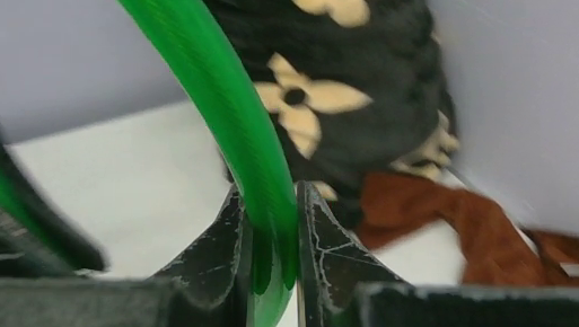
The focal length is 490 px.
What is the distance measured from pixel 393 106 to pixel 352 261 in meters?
0.575

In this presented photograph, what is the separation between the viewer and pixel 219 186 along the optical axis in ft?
2.273

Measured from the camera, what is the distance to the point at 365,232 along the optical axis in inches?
25.04

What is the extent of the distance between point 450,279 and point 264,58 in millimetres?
366

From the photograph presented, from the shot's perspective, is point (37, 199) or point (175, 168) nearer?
point (37, 199)

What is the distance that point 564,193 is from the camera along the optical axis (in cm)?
65.3

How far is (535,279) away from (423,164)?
210 millimetres

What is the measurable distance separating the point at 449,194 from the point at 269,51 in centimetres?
31.4

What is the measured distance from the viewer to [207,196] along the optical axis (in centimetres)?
67.6

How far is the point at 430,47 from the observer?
2.207ft

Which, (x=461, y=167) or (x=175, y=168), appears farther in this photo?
(x=461, y=167)

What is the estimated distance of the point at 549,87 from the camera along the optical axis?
0.624 metres

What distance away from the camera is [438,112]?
0.696m

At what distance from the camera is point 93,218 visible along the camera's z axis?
24.69 inches

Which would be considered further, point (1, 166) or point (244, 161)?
point (1, 166)

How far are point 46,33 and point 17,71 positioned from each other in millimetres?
70

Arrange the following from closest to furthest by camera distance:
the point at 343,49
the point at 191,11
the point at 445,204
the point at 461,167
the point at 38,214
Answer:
the point at 191,11, the point at 38,214, the point at 343,49, the point at 445,204, the point at 461,167

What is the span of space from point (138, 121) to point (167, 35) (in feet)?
2.418

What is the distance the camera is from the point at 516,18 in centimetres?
63.0

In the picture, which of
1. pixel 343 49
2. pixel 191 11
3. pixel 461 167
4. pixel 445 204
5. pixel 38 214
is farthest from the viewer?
pixel 461 167

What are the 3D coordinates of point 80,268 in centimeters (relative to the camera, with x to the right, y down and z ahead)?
(-11.4, 5.8, 26.9)

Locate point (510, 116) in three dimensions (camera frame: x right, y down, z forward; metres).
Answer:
(0.311, -0.067, 0.685)

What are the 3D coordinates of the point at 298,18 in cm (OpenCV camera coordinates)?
(1.1, -18.2, 60.3)
